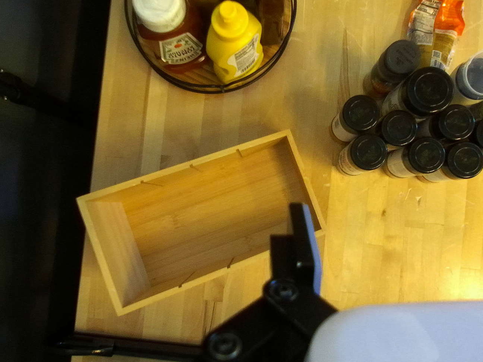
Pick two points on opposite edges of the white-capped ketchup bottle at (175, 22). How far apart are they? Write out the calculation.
True size ≈ 7.2 cm
Opposite edges: (140, 35), (199, 14)
Apparent size = sqrt((199 - 140)^2 + (35 - 14)^2) = 63 px
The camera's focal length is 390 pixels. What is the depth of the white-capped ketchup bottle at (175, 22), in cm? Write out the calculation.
Distance = focal length * true size / apparent size = 390 * 7.2 / 63 = 44.6 cm
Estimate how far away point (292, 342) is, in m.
0.102
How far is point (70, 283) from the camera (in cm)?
80.7
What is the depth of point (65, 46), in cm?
76.5
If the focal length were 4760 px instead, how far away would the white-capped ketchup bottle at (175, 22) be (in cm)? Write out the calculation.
Distance = focal length * true size / apparent size = 4760 * 7.2 / 63 = 544.0 cm
